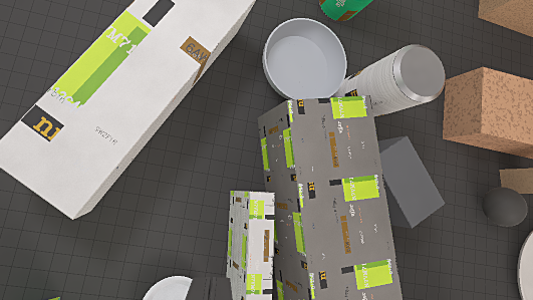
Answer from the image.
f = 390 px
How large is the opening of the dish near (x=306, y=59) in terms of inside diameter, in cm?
9.4
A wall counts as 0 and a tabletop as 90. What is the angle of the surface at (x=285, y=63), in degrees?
90
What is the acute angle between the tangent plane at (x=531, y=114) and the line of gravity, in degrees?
90
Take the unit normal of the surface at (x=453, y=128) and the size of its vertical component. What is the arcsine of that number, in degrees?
0
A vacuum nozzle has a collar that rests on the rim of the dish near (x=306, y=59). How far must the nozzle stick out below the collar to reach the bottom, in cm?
2.7
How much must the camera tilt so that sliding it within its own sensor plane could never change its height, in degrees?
17
